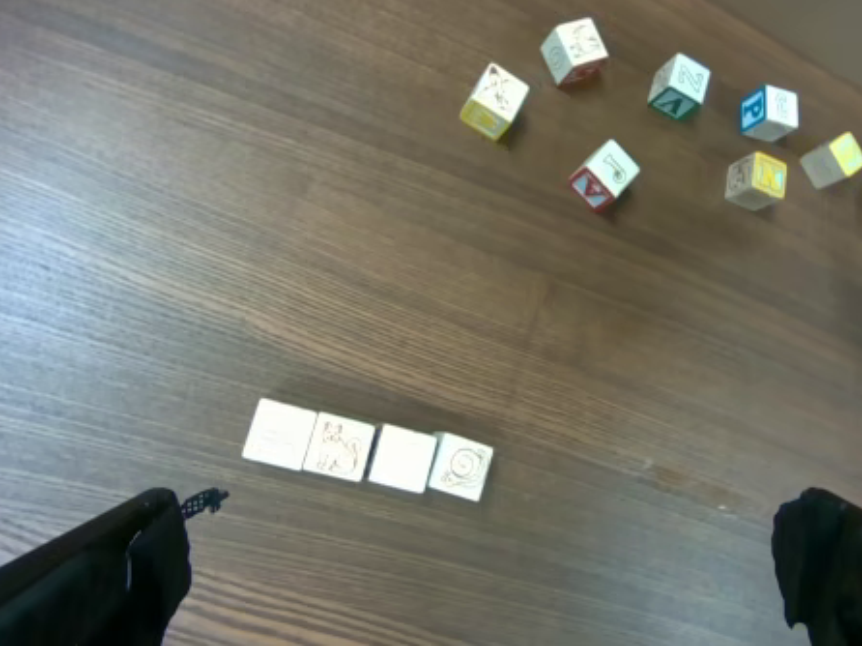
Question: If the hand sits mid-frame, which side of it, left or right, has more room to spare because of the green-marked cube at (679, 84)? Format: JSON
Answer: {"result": "left"}

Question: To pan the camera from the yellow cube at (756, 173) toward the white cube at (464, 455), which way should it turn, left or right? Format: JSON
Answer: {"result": "left"}

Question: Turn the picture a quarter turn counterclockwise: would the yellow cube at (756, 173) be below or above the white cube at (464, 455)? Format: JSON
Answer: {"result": "above"}

